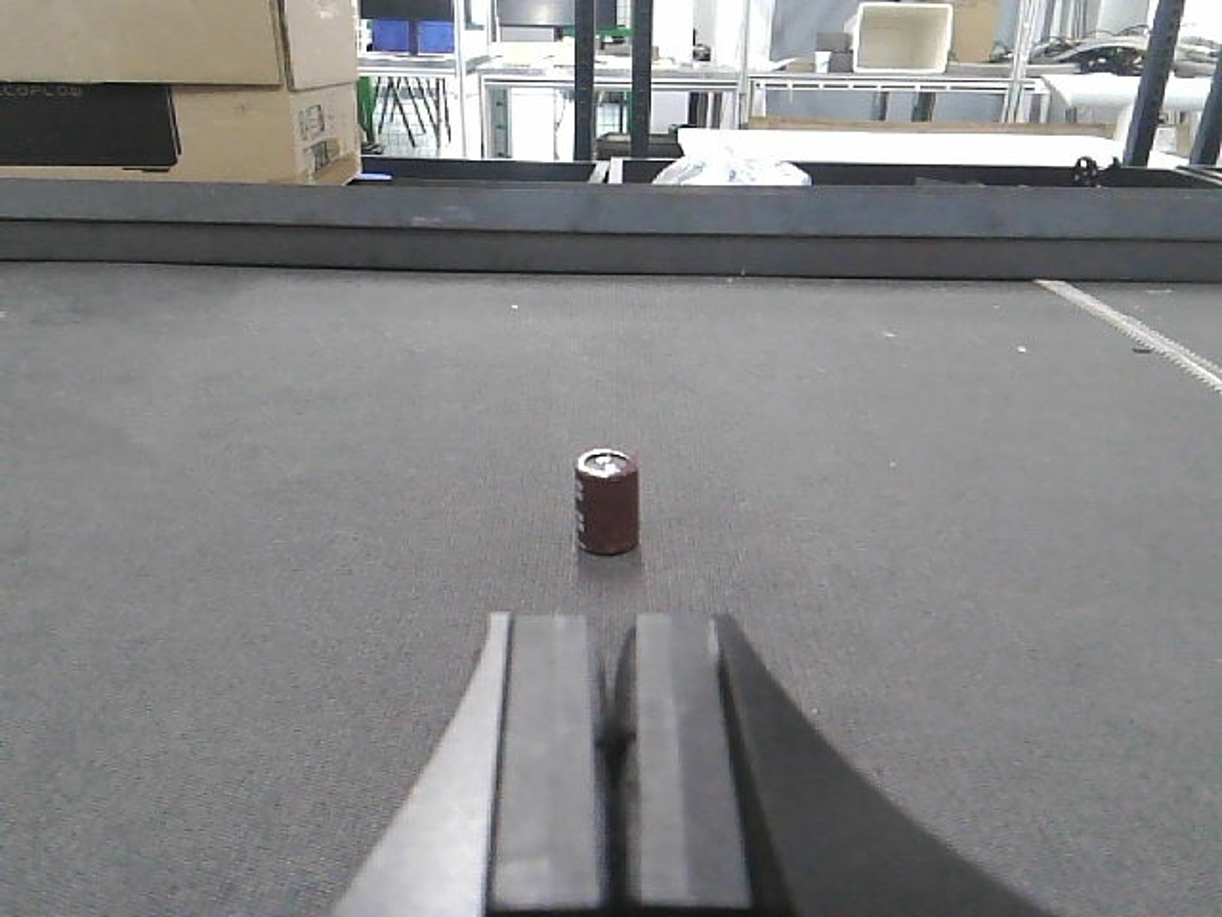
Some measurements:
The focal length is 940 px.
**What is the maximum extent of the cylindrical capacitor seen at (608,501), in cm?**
4.8 cm

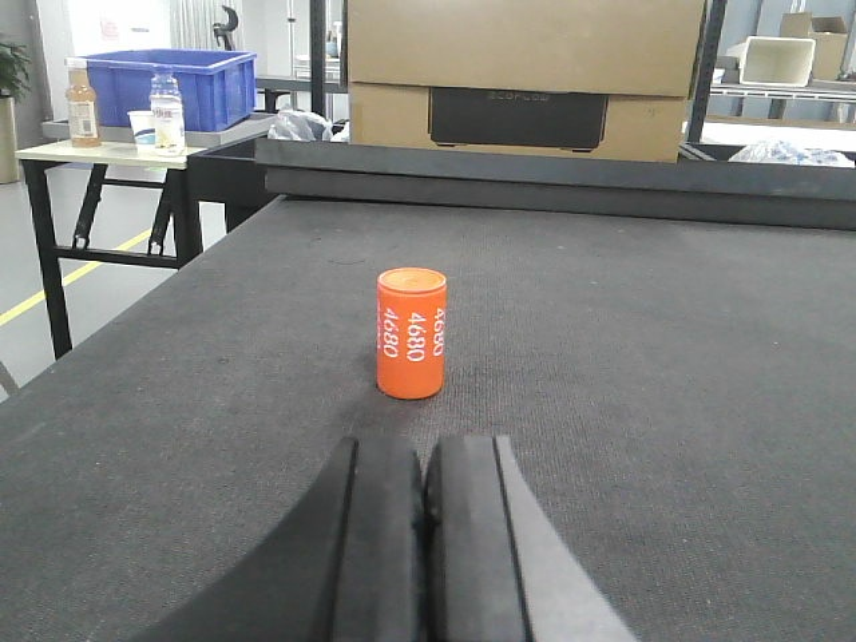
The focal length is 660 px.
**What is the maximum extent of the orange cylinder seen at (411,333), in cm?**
8.8 cm

